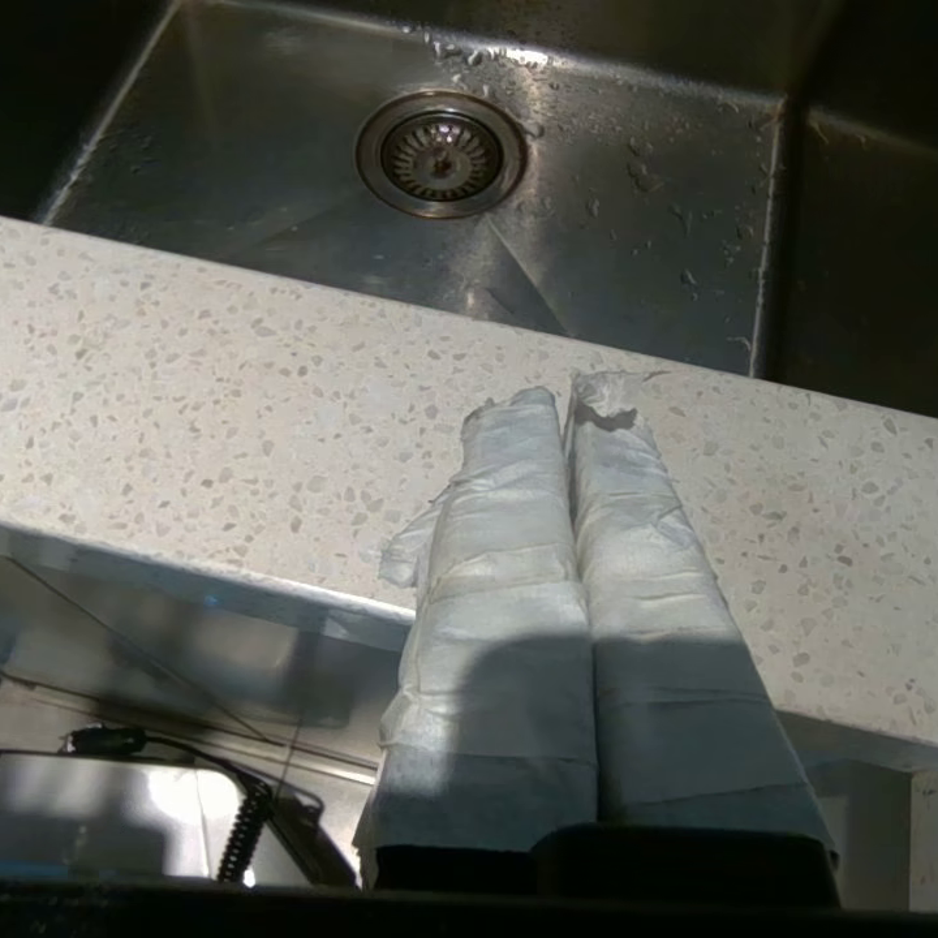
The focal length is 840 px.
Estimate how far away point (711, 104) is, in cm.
62.5
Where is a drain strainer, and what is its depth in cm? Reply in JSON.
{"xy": [442, 154], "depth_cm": 59.3}
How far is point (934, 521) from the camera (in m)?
0.234
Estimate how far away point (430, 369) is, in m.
0.247
